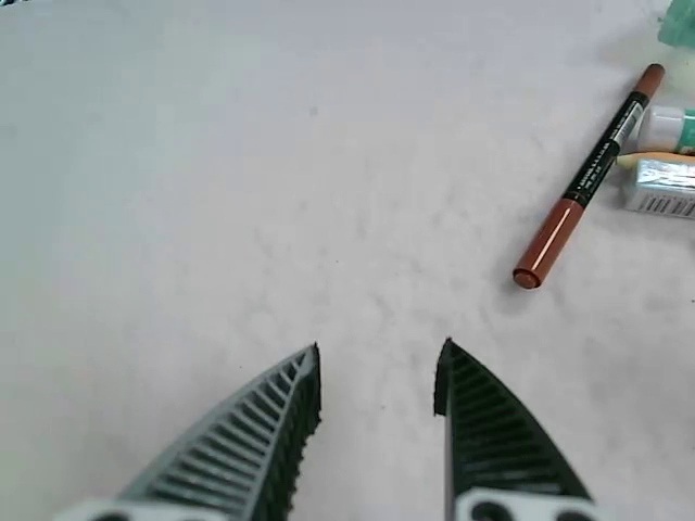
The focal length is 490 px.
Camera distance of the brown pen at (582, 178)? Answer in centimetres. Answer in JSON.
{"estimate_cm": 20.6}
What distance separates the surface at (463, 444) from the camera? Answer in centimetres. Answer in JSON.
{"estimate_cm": 9.1}
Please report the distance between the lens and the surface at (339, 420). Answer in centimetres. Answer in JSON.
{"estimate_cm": 17.9}
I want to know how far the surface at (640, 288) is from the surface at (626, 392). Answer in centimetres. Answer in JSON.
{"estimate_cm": 4.3}
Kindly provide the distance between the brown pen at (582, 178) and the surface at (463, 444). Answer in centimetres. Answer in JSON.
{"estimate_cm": 15.4}
